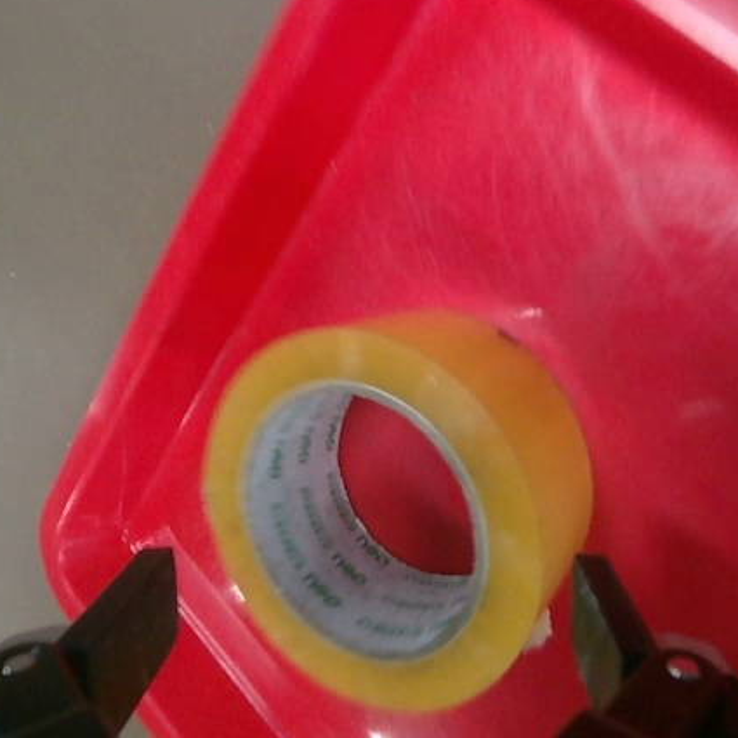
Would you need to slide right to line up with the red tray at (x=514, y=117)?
Yep

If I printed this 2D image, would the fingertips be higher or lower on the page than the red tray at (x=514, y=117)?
Lower

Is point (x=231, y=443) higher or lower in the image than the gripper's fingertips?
Higher

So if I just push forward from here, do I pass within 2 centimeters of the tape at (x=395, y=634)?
Nope

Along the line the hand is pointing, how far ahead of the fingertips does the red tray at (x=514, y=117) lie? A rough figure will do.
5 centimeters

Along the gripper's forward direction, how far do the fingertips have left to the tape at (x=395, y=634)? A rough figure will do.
3 centimeters

